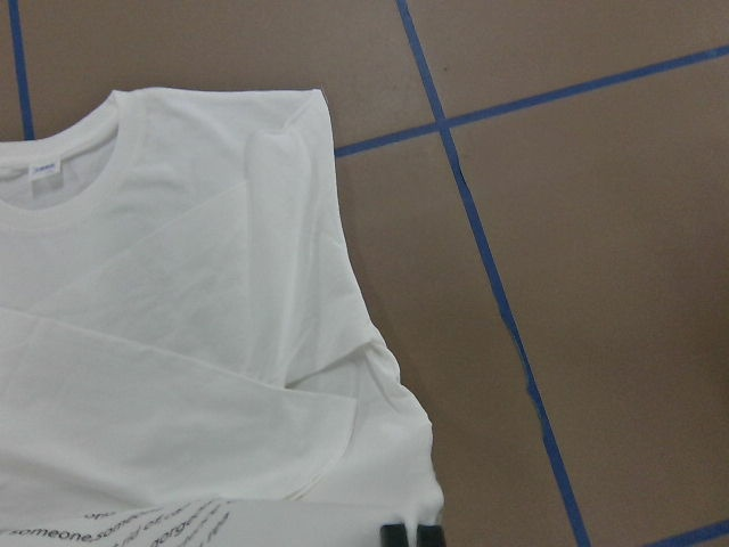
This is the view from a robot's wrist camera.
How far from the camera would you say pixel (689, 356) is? 44.9 cm
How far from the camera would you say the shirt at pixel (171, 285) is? 47.3 cm
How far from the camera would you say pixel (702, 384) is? 44.3 cm
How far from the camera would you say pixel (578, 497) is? 42.3 cm
